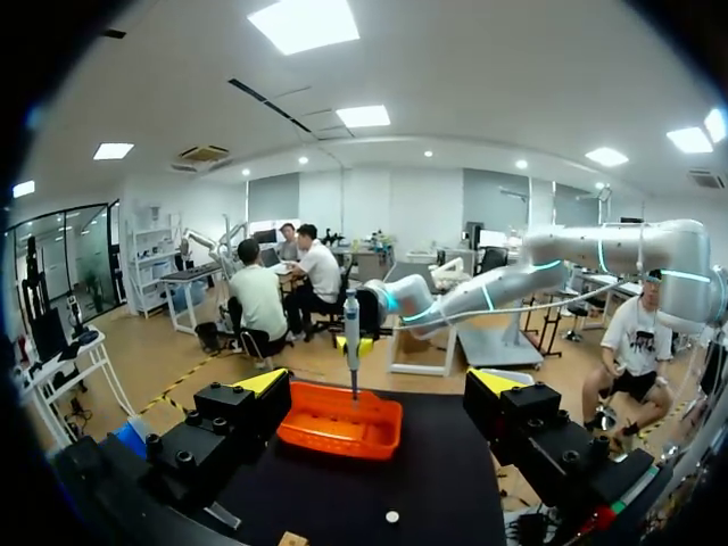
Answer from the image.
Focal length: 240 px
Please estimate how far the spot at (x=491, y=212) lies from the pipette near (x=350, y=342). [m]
Around 5.367 m.
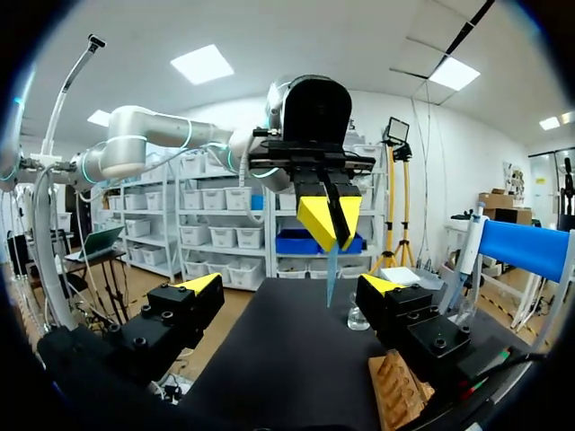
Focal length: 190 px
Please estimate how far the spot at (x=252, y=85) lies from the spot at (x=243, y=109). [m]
Around 0.392 m.
